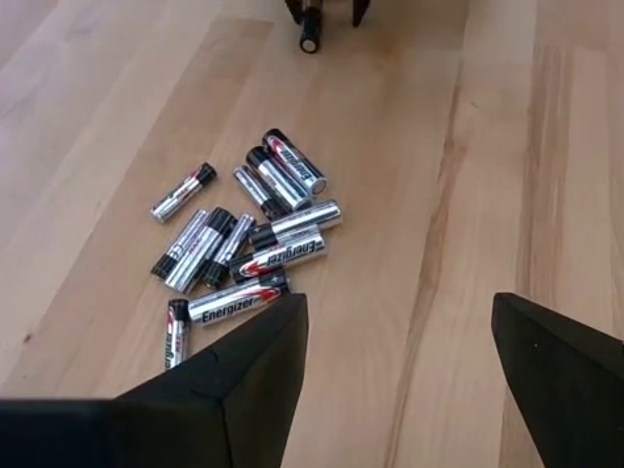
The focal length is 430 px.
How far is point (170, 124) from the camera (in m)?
0.28
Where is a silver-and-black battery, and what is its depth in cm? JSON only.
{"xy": [288, 190], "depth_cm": 23.6}
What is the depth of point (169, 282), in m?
0.22
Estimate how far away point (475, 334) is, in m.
0.21
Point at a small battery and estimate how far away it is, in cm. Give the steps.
Pixel: (245, 297)
Endpoints: (190, 315), (288, 282)
Size in the image = √((288 − 190)² + (315 − 282)²) = 103 px
Real size ≈ 5.1 cm
Distance from the camera = focal length × real size / size in the image = 430 × 5.1 / 103 = 21.3 cm
